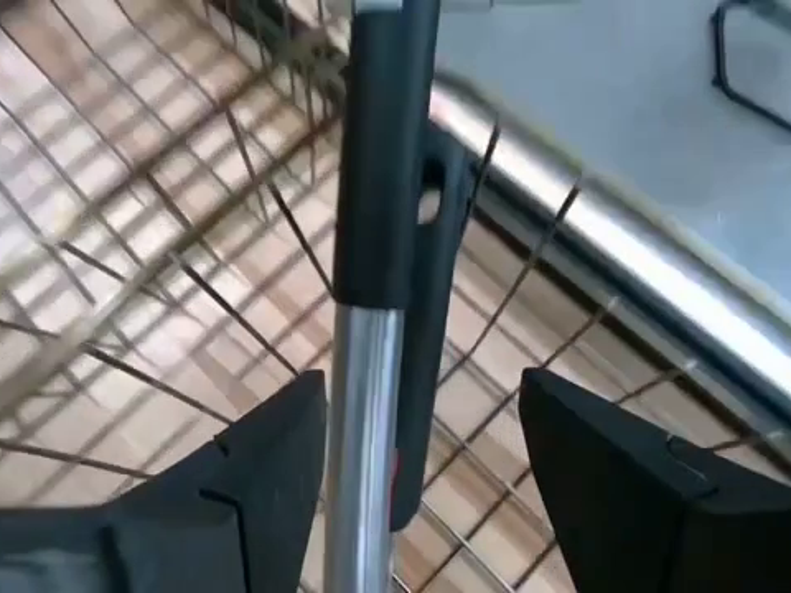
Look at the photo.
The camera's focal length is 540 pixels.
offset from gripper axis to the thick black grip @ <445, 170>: right: 0.006 meters, up: 0.039 meters
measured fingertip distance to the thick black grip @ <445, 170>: 0.056 meters
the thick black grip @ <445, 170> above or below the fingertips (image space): above
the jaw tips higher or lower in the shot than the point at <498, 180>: lower
